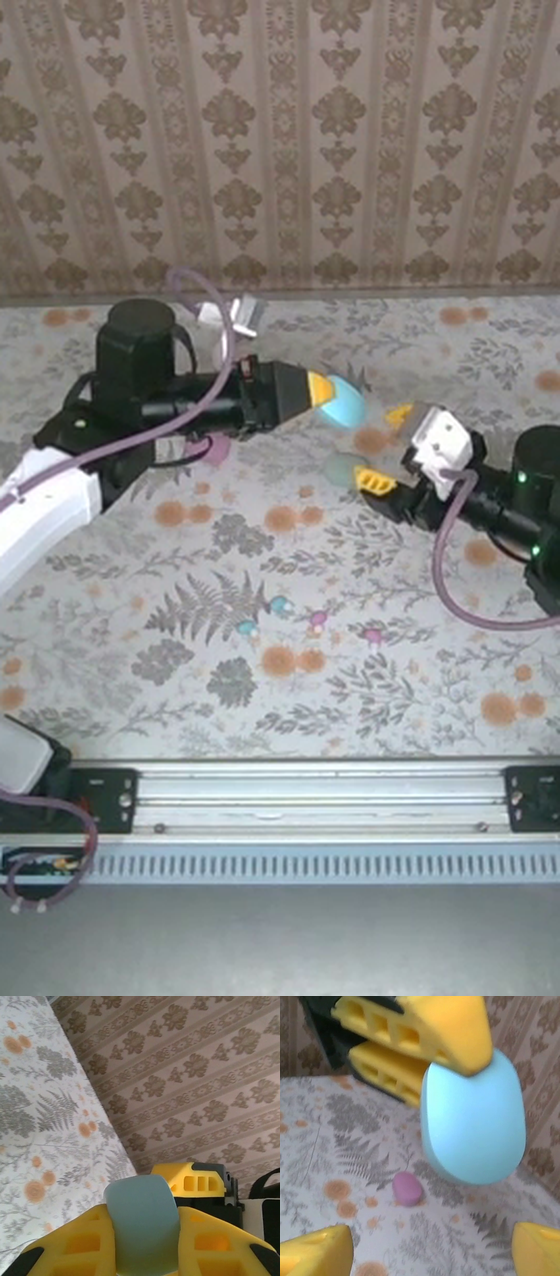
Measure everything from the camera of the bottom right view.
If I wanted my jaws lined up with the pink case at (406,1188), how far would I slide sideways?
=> left 3 centimetres
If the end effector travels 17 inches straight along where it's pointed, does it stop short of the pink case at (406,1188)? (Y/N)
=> N
